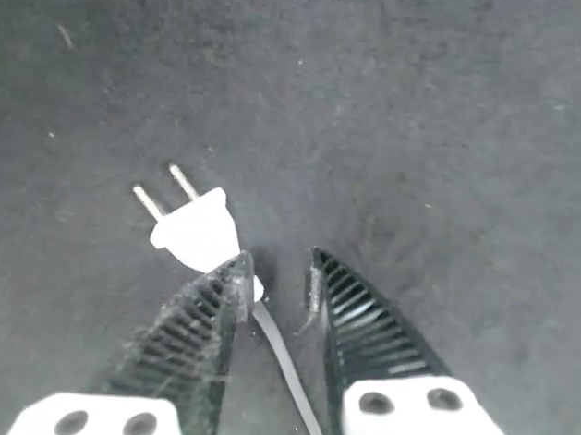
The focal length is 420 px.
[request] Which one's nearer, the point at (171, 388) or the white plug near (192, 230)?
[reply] point at (171, 388)
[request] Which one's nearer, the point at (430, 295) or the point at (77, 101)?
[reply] point at (77, 101)
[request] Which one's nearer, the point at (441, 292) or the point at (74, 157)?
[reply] point at (74, 157)
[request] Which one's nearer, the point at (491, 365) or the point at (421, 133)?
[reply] point at (421, 133)
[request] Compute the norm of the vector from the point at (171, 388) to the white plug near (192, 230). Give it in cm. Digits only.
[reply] 6.2
